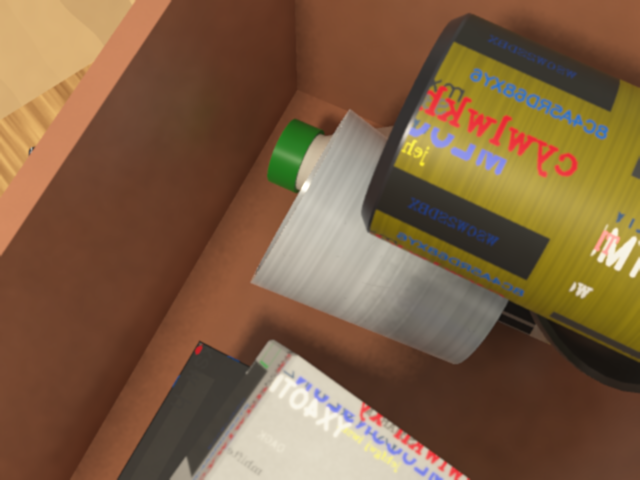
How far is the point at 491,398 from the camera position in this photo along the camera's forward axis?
444mm

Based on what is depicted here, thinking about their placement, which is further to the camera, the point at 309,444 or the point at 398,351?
the point at 398,351

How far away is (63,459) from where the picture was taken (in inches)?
16.18

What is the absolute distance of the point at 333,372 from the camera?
0.45 m

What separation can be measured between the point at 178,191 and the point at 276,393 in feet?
0.69

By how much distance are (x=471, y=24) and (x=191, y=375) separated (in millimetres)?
168

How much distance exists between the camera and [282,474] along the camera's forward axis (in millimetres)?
207

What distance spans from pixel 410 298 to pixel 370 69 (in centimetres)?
13.8

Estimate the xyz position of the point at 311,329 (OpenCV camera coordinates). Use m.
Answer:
(-0.004, 0.039, 0.456)

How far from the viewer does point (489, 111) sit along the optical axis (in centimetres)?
28.6

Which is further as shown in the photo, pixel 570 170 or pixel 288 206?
pixel 288 206

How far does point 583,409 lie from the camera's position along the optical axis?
442mm

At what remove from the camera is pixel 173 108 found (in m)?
0.36

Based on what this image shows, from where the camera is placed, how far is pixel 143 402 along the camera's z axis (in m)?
0.44

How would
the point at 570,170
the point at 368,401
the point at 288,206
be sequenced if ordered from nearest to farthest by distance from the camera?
the point at 570,170 < the point at 368,401 < the point at 288,206

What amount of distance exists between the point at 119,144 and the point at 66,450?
0.14 m

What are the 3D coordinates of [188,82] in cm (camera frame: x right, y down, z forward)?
(-4.6, -5.5, 36.7)

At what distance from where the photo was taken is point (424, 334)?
37.1 cm

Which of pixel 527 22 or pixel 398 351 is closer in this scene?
pixel 527 22

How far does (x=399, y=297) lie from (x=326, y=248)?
0.03 m

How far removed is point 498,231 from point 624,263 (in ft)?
0.11

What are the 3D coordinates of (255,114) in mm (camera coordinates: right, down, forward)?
(-28, -55, 459)

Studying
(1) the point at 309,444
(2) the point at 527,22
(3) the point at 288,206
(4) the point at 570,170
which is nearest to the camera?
(1) the point at 309,444
